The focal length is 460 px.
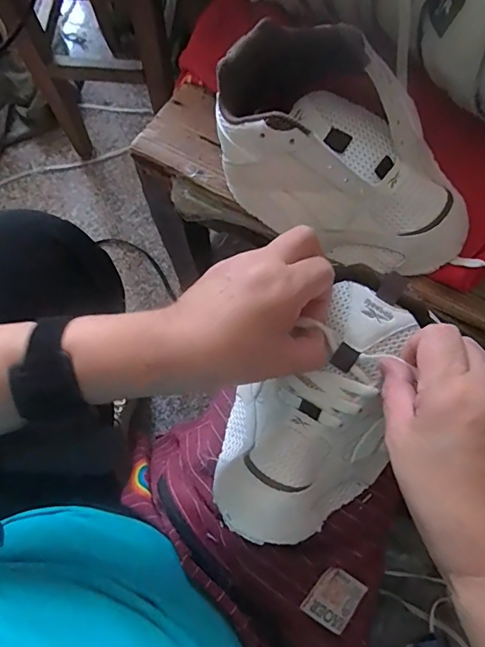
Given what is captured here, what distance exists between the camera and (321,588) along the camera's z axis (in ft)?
1.088

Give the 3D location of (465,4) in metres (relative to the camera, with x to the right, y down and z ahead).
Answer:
(0.160, -0.229, 0.329)

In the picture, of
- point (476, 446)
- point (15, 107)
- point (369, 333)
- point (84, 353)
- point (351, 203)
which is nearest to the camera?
point (476, 446)

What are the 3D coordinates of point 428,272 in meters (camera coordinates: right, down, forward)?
(0.147, -0.041, 0.364)

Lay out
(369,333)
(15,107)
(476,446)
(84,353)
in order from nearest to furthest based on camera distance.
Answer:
1. (476,446)
2. (84,353)
3. (369,333)
4. (15,107)

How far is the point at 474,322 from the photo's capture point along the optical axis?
1.178ft

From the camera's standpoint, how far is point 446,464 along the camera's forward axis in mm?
228

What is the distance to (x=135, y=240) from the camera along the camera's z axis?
901 mm

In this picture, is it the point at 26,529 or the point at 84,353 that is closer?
the point at 84,353

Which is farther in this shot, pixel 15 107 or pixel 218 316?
pixel 15 107

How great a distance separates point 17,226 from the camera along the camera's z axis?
1.380ft

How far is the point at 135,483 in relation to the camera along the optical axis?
41.1 cm

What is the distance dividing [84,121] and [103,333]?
842mm

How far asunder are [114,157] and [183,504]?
807mm

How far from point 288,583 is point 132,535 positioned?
122 millimetres

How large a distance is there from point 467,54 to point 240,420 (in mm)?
327

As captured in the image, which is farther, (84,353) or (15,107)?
(15,107)

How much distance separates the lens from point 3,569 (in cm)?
30.0

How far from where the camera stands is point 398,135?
13.70 inches

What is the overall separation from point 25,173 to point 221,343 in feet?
2.875

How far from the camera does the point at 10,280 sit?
0.445 metres

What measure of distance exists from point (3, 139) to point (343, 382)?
973 millimetres

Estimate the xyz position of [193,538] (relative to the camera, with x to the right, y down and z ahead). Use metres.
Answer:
(-0.037, 0.164, 0.350)
